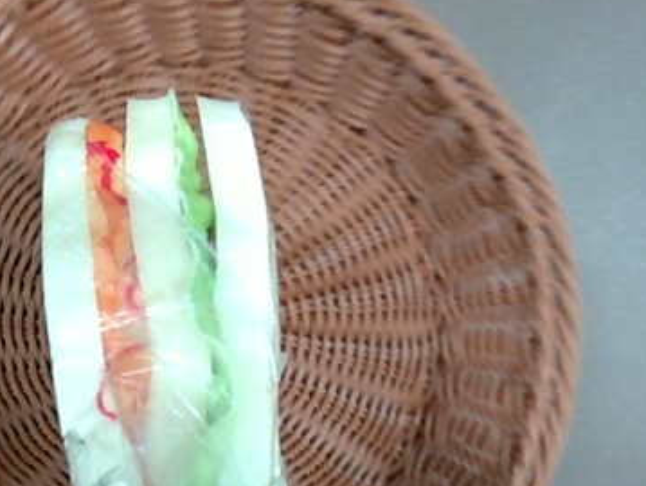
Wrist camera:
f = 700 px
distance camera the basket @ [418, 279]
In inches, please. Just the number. 11.7
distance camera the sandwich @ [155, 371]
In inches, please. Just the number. 4.6
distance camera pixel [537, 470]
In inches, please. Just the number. 10.3
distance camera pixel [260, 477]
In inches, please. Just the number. 4.7
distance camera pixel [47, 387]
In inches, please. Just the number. 11.1
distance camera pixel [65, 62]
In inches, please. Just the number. 10.5
